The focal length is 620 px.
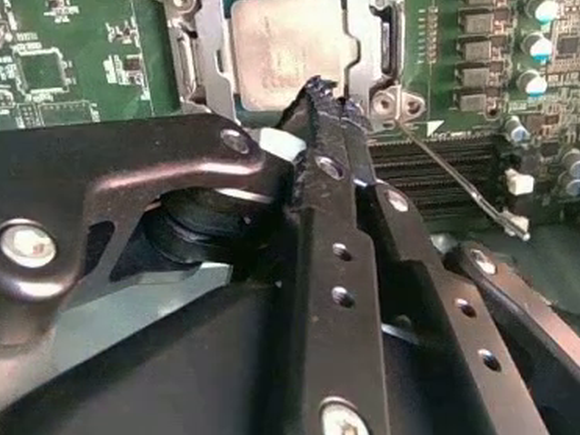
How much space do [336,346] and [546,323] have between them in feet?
0.168

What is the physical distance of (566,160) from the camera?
253mm

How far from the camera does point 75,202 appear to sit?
78 mm

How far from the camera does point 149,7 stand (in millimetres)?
213

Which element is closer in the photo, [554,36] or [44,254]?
[44,254]

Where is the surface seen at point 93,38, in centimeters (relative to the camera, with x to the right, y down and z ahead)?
(-7.2, -6.5, 21.9)

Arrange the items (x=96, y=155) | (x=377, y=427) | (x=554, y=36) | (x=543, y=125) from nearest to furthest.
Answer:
(x=377, y=427)
(x=96, y=155)
(x=554, y=36)
(x=543, y=125)

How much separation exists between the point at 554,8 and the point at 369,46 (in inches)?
2.57

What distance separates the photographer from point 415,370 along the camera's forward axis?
0.288ft

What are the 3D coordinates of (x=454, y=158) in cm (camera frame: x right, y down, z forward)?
(6.7, -2.4, 25.3)

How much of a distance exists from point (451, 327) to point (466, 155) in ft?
0.578

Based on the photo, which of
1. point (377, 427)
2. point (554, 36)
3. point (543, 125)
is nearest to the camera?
point (377, 427)

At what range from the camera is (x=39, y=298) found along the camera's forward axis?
2.60 inches

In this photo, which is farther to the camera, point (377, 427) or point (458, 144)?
point (458, 144)

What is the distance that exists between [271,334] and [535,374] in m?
0.049

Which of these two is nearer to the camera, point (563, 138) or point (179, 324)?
point (179, 324)

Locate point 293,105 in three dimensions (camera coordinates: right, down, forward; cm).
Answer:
(0.1, -2.9, 15.8)

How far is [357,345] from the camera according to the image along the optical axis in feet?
0.249

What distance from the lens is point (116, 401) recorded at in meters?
0.062

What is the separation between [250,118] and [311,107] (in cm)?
8.9

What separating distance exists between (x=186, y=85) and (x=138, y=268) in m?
0.135

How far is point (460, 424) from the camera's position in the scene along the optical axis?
0.077m

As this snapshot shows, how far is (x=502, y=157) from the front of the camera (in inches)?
9.47
